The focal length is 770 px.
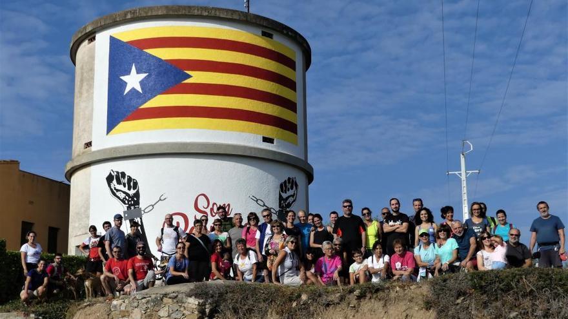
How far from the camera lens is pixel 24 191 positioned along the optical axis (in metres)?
28.4

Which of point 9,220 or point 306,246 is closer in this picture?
point 306,246

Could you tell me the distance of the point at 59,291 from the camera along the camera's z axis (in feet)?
61.0

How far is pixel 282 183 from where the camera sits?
2500cm

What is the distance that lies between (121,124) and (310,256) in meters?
9.60

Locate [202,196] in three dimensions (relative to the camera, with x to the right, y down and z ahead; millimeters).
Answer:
(-2462, 1129, 23359)

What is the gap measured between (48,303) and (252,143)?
859 cm

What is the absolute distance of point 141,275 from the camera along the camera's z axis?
17625 millimetres

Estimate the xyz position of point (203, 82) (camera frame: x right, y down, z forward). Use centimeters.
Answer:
(-248, -240, 2395)

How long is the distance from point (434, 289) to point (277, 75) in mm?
12330

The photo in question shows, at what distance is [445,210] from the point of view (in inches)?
663

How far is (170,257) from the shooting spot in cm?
1816

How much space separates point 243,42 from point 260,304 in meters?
11.2

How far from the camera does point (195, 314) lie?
15953 mm

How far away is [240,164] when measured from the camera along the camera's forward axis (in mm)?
24094

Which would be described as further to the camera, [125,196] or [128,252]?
[125,196]

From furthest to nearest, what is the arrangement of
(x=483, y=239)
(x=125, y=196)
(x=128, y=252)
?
(x=125, y=196) > (x=128, y=252) > (x=483, y=239)

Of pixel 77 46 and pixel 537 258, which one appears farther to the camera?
pixel 77 46

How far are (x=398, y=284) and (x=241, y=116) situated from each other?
409 inches

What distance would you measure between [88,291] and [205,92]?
7936 mm

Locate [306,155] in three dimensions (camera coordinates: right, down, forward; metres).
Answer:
(0.77, -0.13, 26.83)

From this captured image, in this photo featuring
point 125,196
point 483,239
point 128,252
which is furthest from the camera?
point 125,196

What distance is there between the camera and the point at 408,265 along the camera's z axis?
51.5 ft
